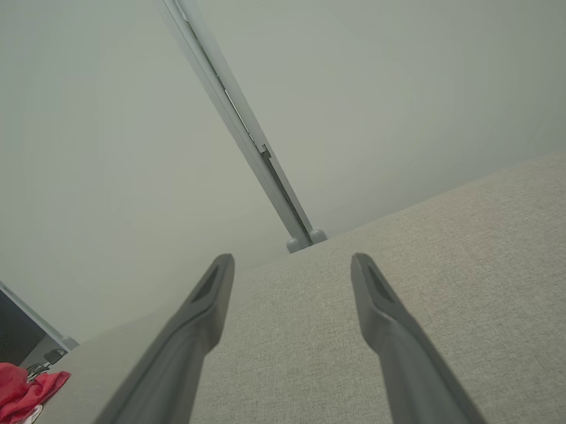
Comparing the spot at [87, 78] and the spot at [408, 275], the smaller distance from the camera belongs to the spot at [408, 275].
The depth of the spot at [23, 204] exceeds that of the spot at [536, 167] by 47.3 cm.
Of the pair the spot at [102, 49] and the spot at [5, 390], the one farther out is the spot at [102, 49].
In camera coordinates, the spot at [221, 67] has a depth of 66.0 cm.
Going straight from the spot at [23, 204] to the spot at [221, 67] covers 71.4 cm.
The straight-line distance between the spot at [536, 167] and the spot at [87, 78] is 88.0 cm.
